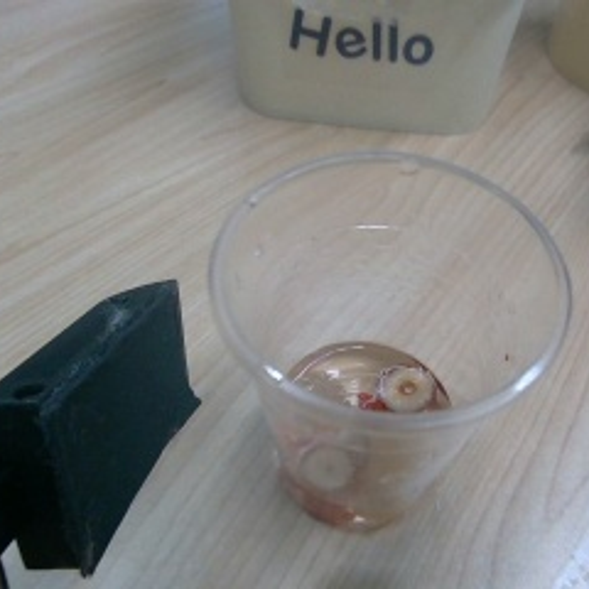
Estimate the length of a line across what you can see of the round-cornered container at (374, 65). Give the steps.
Actual span ≈ 13.5 cm
Opposite edges: (239, 67), (501, 67)
Apparent span = 501 − 239 = 262 px
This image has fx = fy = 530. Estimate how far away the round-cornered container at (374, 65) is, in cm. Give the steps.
Distance from the camera = focal length × actual span ÷ apparent span = 530 × 13.5 ÷ 262 = 27.3 cm
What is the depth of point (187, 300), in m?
0.209
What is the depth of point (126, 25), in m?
0.343
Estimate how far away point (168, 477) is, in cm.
16.4
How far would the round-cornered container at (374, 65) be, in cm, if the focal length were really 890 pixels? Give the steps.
Distance from the camera = focal length × actual span ÷ apparent span = 890 × 13.5 ÷ 262 = 45.9 cm
